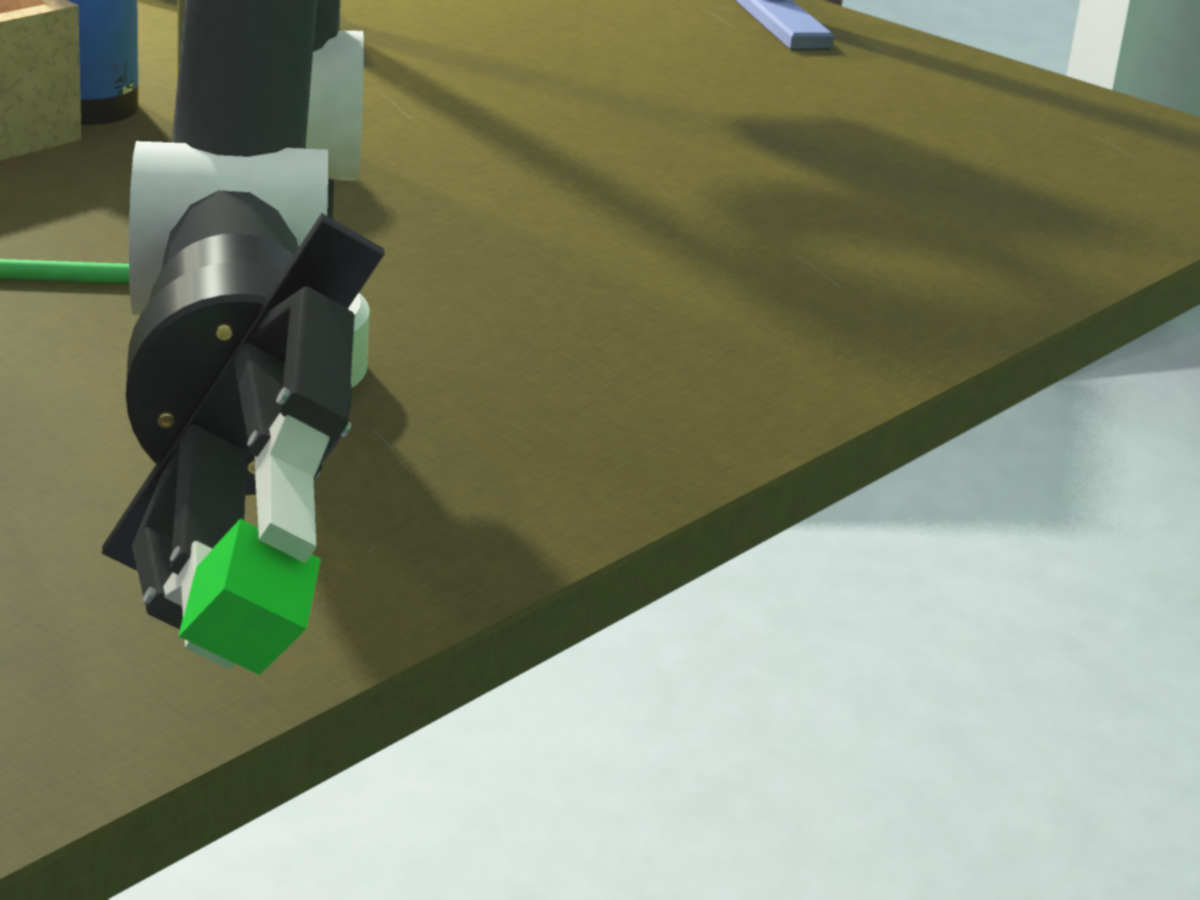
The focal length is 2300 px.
Work out how far the block at (249, 599) is from the camera's viewpoint. roughly 0.578 m
I want to know how far the surface at (294, 202) is from the camera. roughly 0.797 m
Which would the camera see as farther away: the surface at (1054, 57) or the surface at (133, 382)? the surface at (1054, 57)
